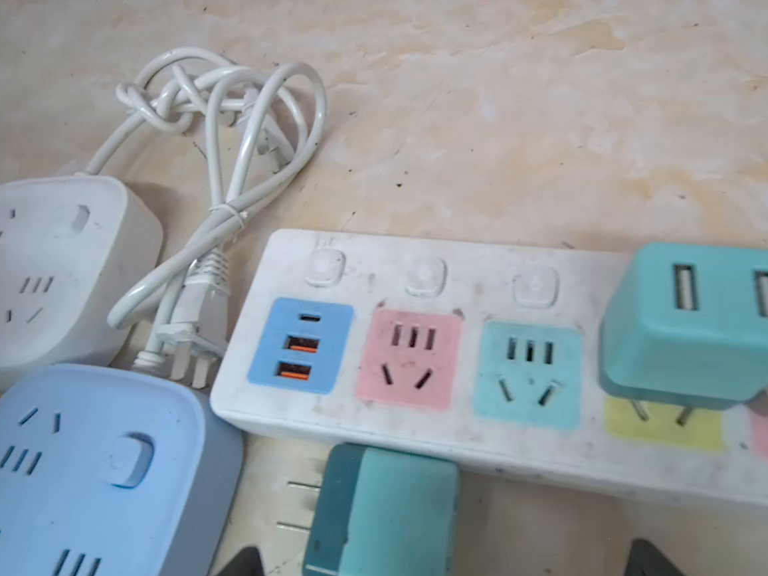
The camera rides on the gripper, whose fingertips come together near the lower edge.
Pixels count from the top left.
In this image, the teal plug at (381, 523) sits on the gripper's left.
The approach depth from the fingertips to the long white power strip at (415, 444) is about 2.1 inches.
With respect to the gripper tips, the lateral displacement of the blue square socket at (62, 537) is 4.9 inches to the left.
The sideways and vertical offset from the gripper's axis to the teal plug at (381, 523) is 0.7 inches to the left and 1.1 inches down.
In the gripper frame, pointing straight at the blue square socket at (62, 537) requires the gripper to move down.
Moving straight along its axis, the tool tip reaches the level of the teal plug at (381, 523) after 1.4 inches.
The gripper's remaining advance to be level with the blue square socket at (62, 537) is 1.6 inches.
